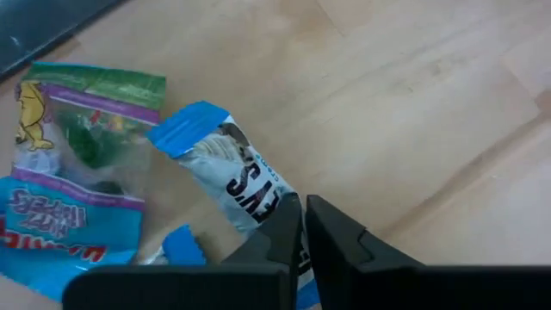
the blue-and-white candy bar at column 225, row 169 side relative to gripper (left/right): left
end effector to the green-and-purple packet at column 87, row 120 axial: 0.009 metres
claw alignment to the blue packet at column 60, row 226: left: 0.093 metres / down: 0.005 metres
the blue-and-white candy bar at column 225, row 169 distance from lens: 0.088 metres
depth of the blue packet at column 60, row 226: 0.106 metres
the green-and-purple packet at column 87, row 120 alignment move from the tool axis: left: 0.084 metres / up: 0.032 metres
